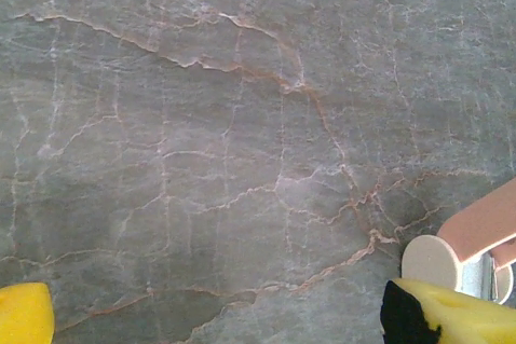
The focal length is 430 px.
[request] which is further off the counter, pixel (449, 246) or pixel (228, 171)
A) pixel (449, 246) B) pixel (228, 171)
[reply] A
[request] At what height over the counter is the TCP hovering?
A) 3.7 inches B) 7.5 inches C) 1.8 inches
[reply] C
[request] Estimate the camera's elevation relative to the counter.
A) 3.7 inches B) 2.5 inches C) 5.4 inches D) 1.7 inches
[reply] C
